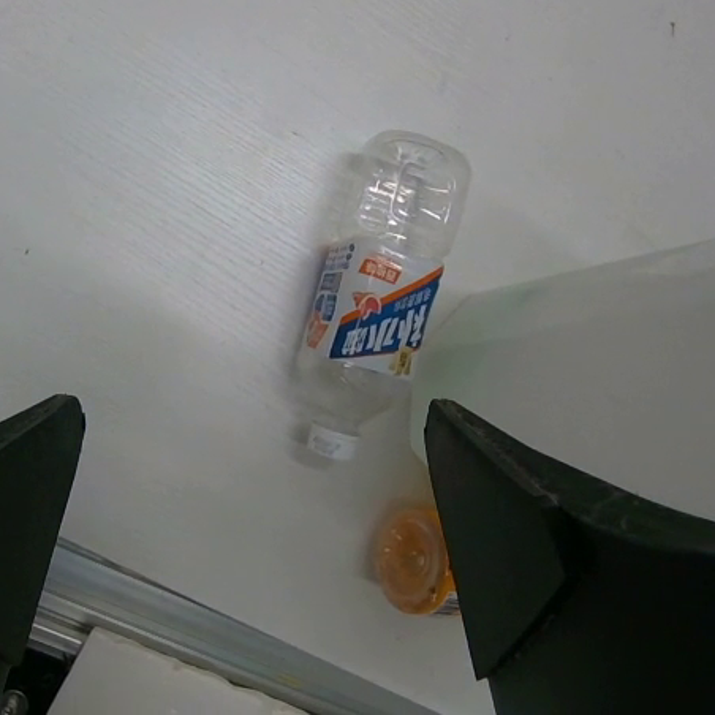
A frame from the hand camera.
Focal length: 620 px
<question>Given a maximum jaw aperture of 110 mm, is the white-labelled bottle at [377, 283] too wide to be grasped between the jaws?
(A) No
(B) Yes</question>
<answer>(A) No</answer>
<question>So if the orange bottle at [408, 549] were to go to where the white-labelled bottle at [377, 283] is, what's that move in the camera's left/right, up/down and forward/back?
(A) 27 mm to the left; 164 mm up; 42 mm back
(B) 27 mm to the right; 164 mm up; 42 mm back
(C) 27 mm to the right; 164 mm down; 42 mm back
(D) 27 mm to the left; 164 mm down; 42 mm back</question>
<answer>(A) 27 mm to the left; 164 mm up; 42 mm back</answer>
